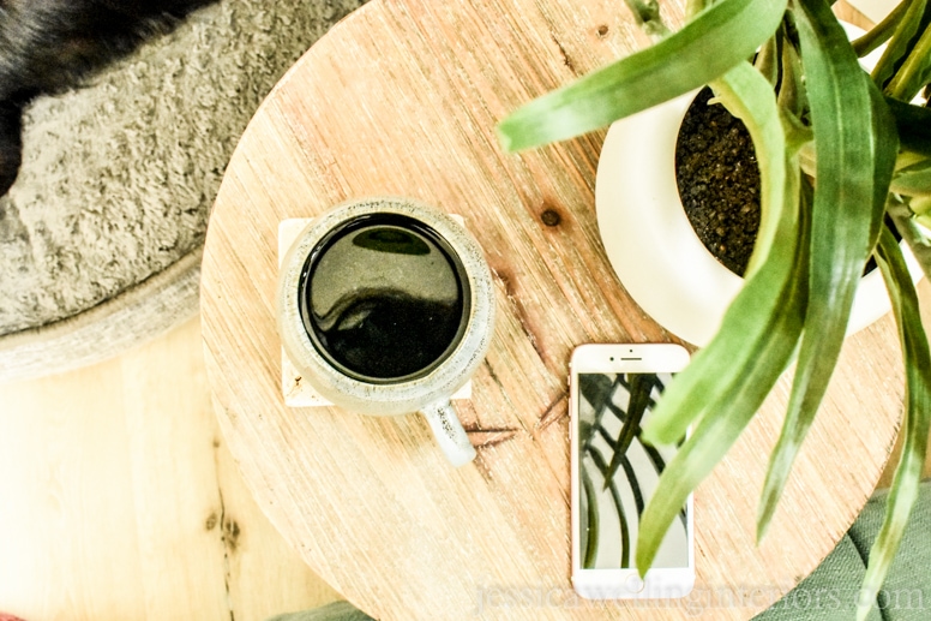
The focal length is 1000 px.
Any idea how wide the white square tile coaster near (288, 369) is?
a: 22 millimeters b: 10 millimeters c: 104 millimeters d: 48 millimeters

c

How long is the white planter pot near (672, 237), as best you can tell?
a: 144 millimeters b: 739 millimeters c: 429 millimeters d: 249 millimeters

a

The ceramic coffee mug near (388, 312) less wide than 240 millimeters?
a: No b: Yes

b

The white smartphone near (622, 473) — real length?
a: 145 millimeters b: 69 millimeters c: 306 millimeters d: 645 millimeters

a

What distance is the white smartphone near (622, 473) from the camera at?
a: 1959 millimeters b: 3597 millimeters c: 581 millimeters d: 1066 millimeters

c

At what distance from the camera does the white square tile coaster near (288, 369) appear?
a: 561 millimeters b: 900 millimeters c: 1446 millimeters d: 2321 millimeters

a

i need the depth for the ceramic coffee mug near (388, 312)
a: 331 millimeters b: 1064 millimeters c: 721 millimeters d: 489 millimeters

d

